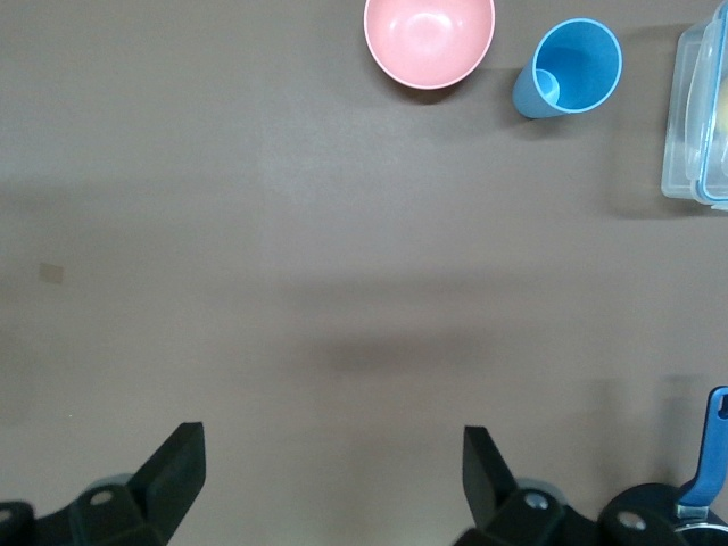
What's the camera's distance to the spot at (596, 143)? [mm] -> 520 mm
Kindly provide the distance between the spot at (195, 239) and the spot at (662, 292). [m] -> 0.587 m
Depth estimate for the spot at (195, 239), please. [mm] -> 544 mm
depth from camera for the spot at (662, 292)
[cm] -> 54.7 cm
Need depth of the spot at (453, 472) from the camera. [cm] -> 59.1 cm
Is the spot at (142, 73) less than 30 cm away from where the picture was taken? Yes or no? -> no
